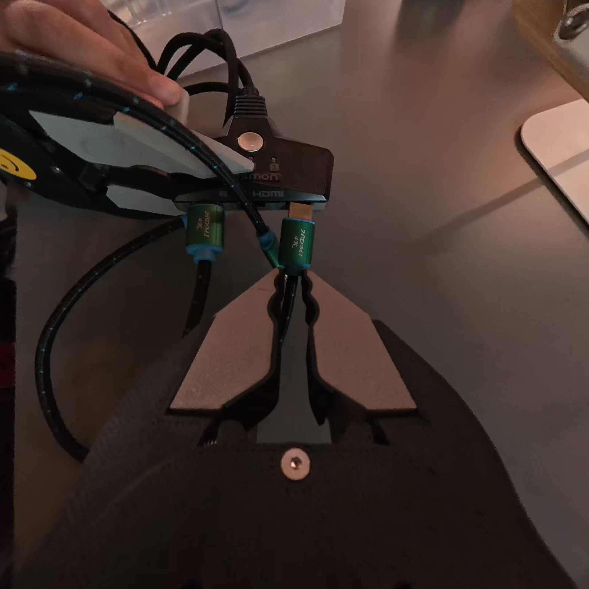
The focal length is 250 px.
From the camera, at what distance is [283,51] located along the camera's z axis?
0.898ft

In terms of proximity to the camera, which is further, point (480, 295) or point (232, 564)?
point (480, 295)

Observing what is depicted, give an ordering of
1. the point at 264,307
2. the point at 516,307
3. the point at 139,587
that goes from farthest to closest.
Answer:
1. the point at 516,307
2. the point at 264,307
3. the point at 139,587

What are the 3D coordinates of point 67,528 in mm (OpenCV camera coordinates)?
(-41, 42, 44)

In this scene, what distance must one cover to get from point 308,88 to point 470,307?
0.261 meters

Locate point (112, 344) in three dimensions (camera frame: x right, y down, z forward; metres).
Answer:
(-0.140, 0.038, 0.190)

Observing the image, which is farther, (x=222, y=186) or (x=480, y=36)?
(x=480, y=36)

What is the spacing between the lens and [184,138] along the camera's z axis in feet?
0.310

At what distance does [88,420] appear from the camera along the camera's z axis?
0.573ft

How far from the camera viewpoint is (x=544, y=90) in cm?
23.6

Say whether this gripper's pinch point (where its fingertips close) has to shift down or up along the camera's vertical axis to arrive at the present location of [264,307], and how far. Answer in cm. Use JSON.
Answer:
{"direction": "down", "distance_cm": 1.9}

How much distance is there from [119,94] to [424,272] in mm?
199

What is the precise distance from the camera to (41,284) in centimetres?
20.8

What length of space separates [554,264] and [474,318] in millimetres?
78

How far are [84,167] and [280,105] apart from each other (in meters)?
0.188

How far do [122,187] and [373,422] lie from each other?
18.7 cm

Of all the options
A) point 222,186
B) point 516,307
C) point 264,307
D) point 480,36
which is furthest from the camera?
point 480,36

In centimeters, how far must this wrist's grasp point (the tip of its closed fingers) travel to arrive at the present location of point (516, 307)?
16.7

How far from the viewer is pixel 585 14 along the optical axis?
12.5cm

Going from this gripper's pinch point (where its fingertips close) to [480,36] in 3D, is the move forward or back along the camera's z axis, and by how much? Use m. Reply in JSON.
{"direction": "forward", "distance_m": 0.109}

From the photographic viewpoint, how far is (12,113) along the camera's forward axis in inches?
4.58

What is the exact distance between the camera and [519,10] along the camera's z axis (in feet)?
0.515

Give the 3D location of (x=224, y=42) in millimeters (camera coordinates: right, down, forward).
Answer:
(-49, -177, 174)

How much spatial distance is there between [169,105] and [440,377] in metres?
0.186

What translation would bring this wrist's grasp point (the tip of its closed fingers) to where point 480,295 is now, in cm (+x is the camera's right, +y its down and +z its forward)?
(13.9, 1.5, 3.2)

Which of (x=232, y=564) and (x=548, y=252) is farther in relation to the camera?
(x=548, y=252)

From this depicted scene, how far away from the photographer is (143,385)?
6.9 centimetres
